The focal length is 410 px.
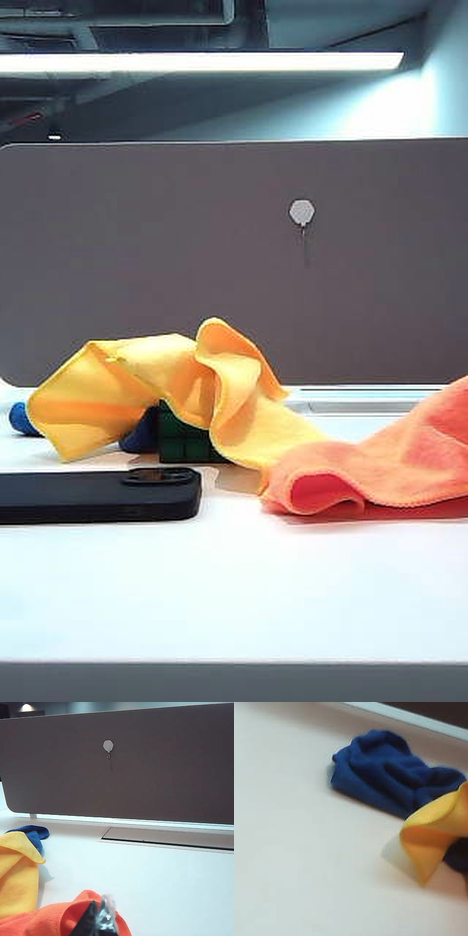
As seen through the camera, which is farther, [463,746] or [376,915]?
[463,746]

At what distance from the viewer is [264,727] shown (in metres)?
0.525

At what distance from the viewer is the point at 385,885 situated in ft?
1.199

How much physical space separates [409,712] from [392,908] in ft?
1.625

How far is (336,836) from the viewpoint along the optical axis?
0.396 metres

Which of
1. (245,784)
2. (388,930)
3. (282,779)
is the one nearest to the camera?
(388,930)

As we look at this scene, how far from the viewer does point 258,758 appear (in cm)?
46.0

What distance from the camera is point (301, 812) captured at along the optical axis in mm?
407

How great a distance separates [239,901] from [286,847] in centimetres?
7.9

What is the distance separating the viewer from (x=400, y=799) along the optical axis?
465mm

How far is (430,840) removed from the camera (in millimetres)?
388

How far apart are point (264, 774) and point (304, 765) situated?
0.199ft

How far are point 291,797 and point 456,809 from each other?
16.0cm

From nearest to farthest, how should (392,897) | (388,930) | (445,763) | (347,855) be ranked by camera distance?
1. (388,930)
2. (392,897)
3. (347,855)
4. (445,763)

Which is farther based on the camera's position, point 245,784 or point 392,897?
point 245,784

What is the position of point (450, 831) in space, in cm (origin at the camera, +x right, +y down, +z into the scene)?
(8.8, 1.2, 38.1)

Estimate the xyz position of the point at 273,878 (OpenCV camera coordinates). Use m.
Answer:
(-0.061, 0.047, 0.320)

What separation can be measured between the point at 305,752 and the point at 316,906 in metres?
0.250

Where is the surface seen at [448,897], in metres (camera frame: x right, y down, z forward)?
(0.088, 0.073, 0.386)

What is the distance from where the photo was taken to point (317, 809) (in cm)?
42.0

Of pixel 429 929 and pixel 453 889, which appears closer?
pixel 429 929

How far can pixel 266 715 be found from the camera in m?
0.554

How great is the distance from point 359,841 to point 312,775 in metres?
0.114
